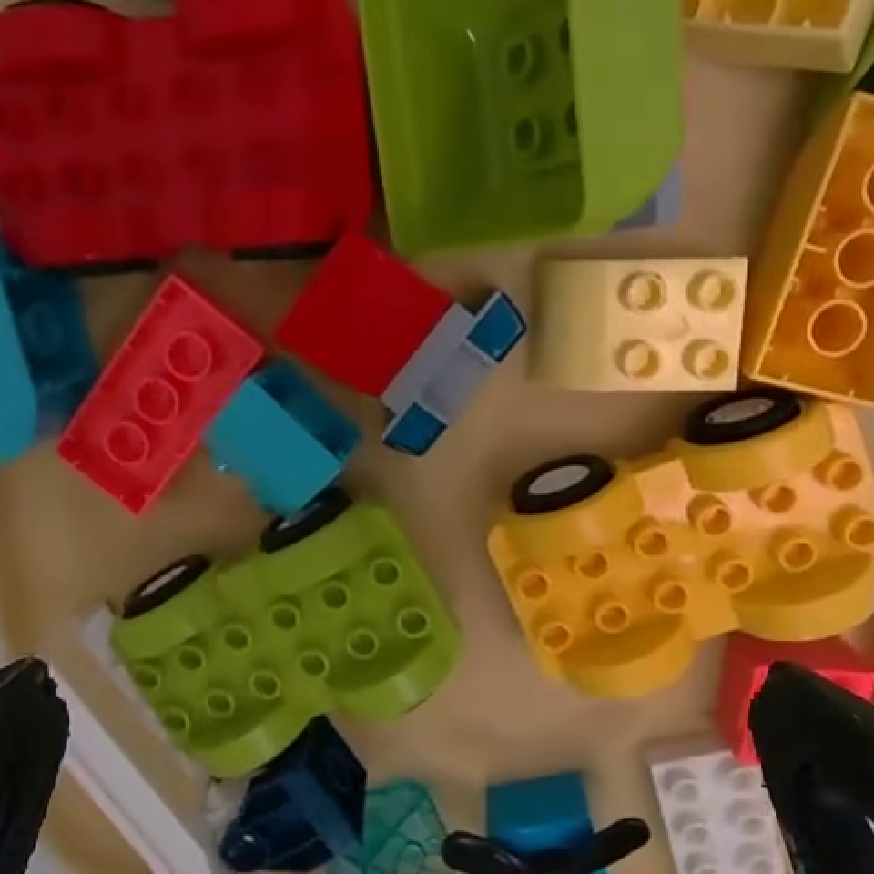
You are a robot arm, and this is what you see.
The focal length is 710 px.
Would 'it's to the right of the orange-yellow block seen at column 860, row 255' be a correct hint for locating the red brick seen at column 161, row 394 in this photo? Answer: No
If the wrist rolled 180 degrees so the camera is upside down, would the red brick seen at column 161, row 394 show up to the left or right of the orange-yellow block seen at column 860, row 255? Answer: Right
